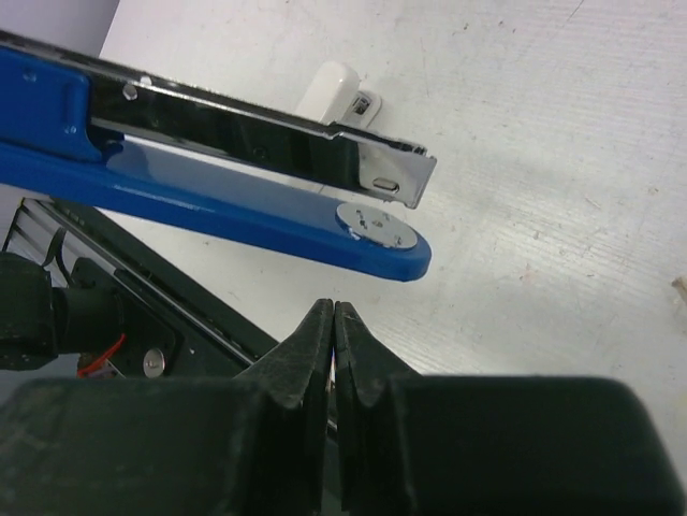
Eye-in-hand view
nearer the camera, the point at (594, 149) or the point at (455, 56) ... point at (594, 149)
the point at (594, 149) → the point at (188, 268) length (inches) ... 13.3
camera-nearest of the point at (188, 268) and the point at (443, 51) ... point at (443, 51)
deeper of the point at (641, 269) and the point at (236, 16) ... point at (236, 16)
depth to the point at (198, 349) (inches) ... 14.8
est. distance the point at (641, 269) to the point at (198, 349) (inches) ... 13.2
